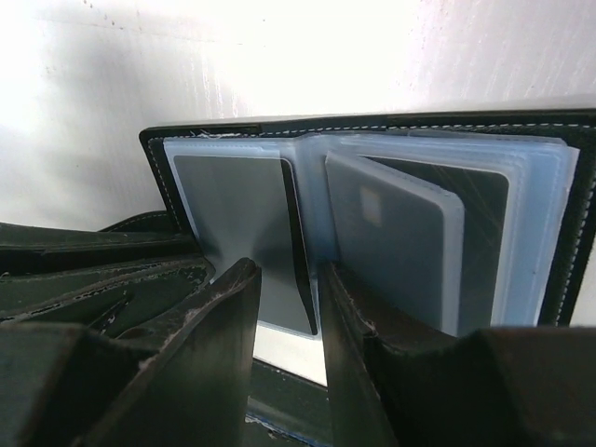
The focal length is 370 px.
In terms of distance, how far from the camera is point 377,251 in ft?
0.389

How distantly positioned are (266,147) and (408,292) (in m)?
0.068

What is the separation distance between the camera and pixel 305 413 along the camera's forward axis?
22.5 cm

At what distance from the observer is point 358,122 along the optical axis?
116 millimetres

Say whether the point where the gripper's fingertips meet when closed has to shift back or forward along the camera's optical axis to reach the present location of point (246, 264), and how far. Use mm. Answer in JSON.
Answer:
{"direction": "back", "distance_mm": 18}

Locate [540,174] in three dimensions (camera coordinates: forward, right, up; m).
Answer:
(0.094, 0.063, 0.012)

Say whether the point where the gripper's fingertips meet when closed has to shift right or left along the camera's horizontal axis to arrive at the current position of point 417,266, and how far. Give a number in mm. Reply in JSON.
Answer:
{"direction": "right", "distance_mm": 40}

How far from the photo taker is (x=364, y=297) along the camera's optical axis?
0.098 metres

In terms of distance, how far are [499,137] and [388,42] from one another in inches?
1.59

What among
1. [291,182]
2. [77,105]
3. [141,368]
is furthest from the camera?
[77,105]

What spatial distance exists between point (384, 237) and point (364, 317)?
0.122ft

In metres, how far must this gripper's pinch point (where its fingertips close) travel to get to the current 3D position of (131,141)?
0.089

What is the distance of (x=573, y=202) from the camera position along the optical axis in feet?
0.321

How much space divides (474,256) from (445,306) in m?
0.018

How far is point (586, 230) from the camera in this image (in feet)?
0.331

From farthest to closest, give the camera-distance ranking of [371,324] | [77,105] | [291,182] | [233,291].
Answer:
1. [77,105]
2. [291,182]
3. [233,291]
4. [371,324]

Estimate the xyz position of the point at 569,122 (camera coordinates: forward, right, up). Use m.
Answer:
(0.094, 0.071, 0.025)

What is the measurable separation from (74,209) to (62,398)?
206 millimetres

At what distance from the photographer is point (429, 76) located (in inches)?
4.06

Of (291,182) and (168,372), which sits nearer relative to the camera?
(168,372)

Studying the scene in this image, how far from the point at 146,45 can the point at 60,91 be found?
5.8cm

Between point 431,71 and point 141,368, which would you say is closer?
point 141,368

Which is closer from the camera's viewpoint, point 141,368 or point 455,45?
point 141,368

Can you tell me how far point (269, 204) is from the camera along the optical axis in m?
0.138

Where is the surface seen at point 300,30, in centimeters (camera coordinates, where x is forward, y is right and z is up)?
(11.0, 0.1, 5.8)

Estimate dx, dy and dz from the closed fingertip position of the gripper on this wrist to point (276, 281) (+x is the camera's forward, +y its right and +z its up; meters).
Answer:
(0.010, -0.006, -0.008)

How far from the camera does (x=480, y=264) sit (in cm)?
10.8
